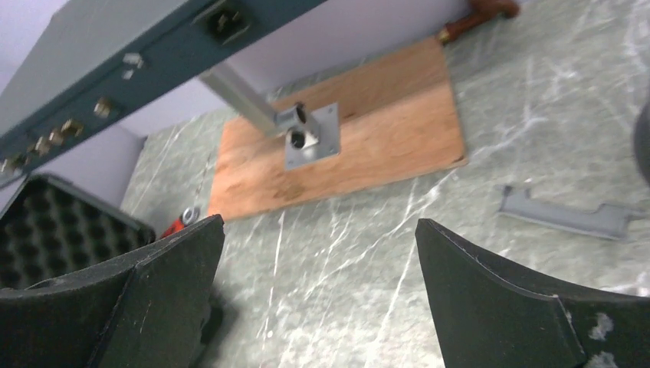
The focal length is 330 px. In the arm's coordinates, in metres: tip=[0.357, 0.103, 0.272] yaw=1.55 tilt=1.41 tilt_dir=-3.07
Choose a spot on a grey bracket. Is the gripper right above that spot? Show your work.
Grey bracket: pixel (603, 222)
Going straight down, the gripper lands at: (453, 308)
Gap right in the picture ≈ 0.150 m
Gap up in the picture ≈ 0.062 m
Picture right, in the arm's axes = (cos(yaw), sin(yaw)) = (cos(1.55), sin(1.55)) = (0.021, 1.000)
Picture up, in the arm's axes = (-sin(yaw), cos(yaw)) = (-1.000, 0.021)
Move = gap right · picture right + gap up · picture up = 0.150 · (0.021, 1.000) + 0.062 · (-1.000, 0.021) = (-0.059, 0.151) m
New position = tip + move = (0.357, 0.103) + (-0.059, 0.151) = (0.298, 0.254) m
Distance to move = √((-0.059)² + 0.151²) = 0.162 m
Lined up (within 0.02 m)? 0.162 ≥ 0.02, so no
